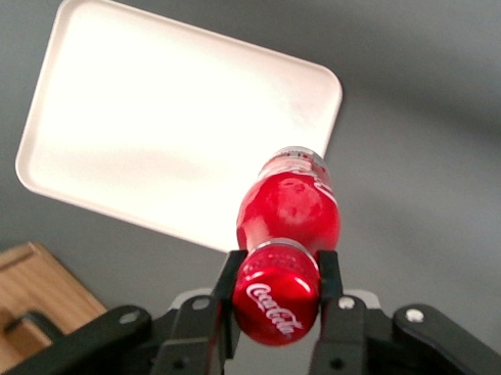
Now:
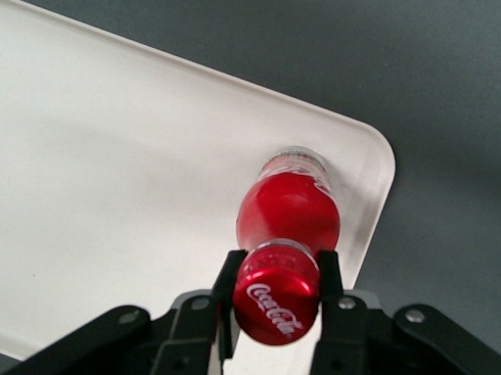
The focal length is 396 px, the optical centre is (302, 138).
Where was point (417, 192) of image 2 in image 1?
[356, 108]
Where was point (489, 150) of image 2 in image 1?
[397, 81]
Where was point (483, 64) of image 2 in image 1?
[392, 30]
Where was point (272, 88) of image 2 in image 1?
[266, 48]
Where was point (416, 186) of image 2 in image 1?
[355, 104]
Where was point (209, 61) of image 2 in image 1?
[227, 34]
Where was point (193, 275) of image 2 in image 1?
[223, 164]
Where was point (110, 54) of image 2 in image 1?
[166, 31]
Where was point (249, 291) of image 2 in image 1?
moved
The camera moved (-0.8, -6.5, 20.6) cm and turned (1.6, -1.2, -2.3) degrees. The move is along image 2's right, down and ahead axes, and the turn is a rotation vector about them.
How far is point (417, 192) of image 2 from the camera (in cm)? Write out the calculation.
In image 1: (356, 108)
Lens distortion: small
Corrected for the turn = (356, 108) rotated by (-1.6, 1.2, 2.3) degrees = (365, 121)
Disparity in y = 121 − 192 = -71 px
Pixels from centre = 121 − 138 = -17 px
Depth = (focal length × move down − pixels from centre × move ahead) ÷ disparity = (396 × (-6.5) − (-17) × 20.6) ÷ (-71) = (-2574 − (-350.2)) ÷ (-71) = -2223.8 ÷ (-71) = 31.3 cm
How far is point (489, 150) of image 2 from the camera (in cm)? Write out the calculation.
In image 1: (397, 81)
Lens distortion: small
Corrected for the turn = (397, 81) rotated by (-1.6, 1.2, 2.3) degrees = (407, 96)
Disparity in x = 407 − 489 = -82 px
Pixels from centre = 407 − 302 = 105 px
Depth = (focal length × move right − pixels from centre × move ahead) ÷ disparity = (396 × (-0.8) − 105 × 20.6) ÷ (-82) = (-316.8 − 2163) ÷ (-82) = -2479.8 ÷ (-82) = 30.2 cm
